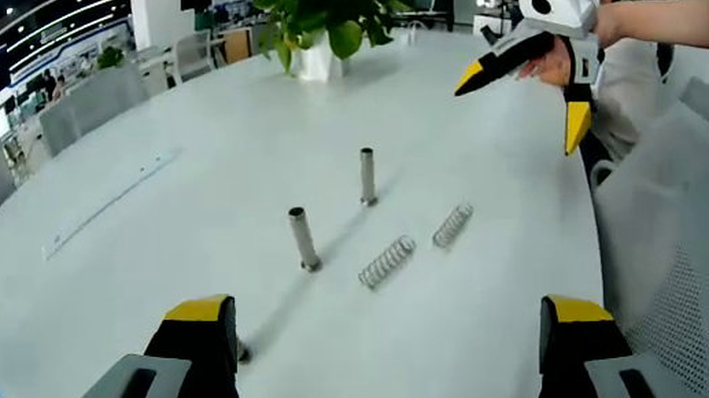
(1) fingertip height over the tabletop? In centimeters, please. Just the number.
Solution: 7.1
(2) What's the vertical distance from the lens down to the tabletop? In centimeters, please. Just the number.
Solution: 18.5
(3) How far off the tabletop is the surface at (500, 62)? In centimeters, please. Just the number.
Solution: 12.3
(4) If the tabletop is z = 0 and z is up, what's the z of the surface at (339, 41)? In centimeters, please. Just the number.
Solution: 10.4
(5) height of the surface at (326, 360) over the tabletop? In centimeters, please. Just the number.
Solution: 0.0
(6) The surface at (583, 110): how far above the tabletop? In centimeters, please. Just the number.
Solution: 11.3
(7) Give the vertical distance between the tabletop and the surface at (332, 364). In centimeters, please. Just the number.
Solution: 0.0
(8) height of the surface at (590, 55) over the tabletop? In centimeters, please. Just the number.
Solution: 15.8
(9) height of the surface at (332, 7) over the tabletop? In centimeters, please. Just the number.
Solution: 18.1
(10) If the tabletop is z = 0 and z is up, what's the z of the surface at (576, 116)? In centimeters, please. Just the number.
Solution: 10.6
